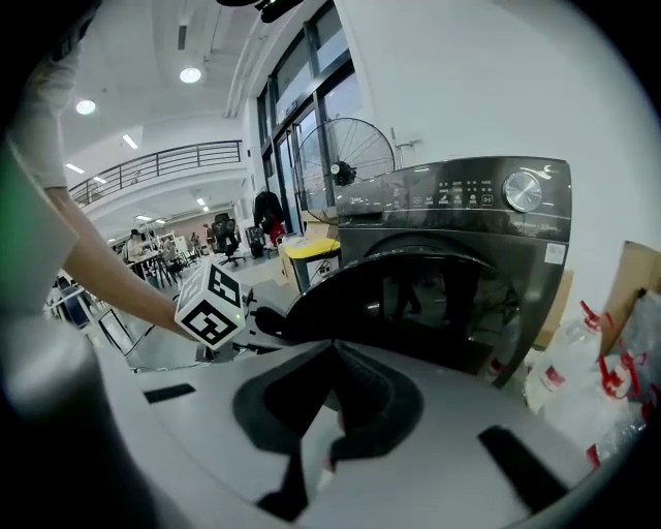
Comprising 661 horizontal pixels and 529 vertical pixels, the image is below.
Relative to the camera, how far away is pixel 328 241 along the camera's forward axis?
1.188 m

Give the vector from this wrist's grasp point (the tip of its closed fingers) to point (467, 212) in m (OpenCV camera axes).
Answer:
(0.249, -0.148, 0.118)

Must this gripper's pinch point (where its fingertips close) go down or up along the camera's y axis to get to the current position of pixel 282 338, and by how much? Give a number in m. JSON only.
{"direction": "down", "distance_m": 0.069}

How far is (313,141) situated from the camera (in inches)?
78.26

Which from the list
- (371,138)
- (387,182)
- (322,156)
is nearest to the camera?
(387,182)

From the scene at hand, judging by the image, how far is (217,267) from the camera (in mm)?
185

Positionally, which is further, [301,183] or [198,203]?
[198,203]

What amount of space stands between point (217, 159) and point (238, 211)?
181.8cm

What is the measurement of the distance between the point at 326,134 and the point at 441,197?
217.9 cm

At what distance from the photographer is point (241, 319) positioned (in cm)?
16.8

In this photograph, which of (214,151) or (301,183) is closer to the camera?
(301,183)

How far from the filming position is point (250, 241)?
160.77 inches

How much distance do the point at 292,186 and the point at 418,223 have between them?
115.75 inches

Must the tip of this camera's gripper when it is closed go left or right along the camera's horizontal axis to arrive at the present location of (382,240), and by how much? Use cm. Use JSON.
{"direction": "right", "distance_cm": 13.7}

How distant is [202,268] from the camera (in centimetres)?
16.9

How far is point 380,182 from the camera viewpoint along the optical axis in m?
0.352

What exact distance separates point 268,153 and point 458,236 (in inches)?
173.93

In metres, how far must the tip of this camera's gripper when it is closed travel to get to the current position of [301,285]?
1.162

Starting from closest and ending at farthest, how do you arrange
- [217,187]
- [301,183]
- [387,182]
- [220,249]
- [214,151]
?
[387,182], [301,183], [220,249], [214,151], [217,187]

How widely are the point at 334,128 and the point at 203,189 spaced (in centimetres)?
519.0

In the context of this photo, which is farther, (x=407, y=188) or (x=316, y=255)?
(x=316, y=255)

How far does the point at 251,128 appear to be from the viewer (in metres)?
3.112

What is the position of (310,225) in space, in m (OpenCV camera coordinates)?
(-0.277, -0.458, 1.805)

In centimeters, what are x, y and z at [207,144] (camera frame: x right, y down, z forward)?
(-389.6, -370.4, 327.1)

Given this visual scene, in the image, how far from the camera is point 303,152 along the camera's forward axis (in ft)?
7.453

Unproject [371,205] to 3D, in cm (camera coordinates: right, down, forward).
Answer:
(10.1, -15.9, 39.7)

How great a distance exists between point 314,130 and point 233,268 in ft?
9.664
